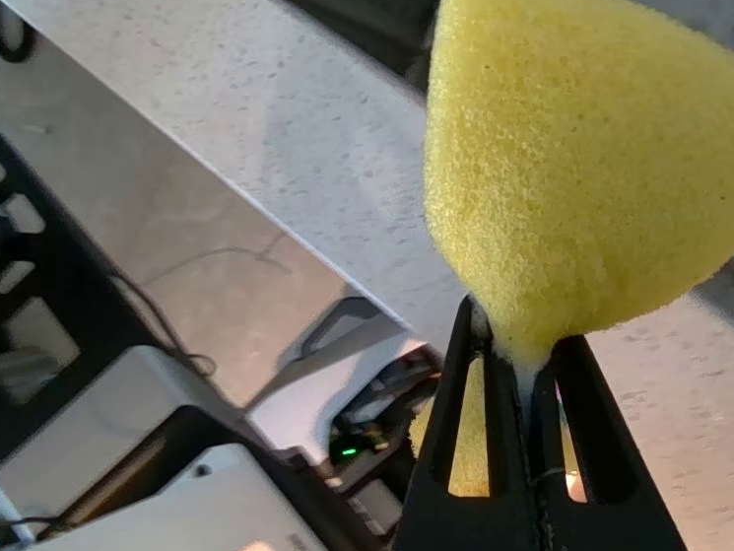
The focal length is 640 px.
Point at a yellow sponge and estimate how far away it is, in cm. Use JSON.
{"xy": [614, 143], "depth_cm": 8.9}
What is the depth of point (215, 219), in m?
1.49
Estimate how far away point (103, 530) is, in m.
0.27
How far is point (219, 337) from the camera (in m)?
1.52
